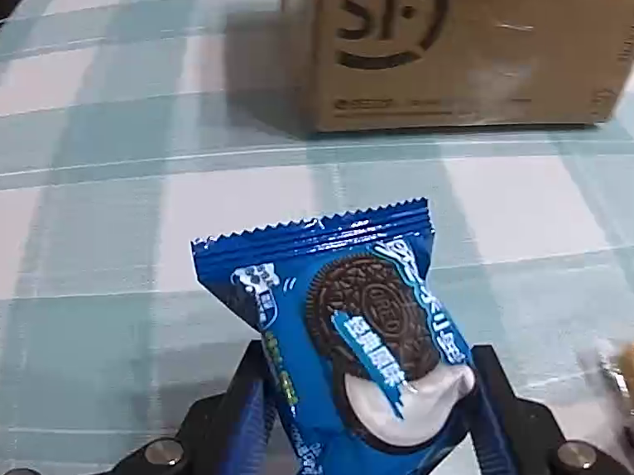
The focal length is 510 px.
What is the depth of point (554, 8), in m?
0.25
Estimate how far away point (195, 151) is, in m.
0.28
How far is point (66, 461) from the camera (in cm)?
15.7
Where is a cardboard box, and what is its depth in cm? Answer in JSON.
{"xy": [396, 37], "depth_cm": 24.4}
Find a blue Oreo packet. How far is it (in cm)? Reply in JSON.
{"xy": [369, 362], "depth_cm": 10.6}
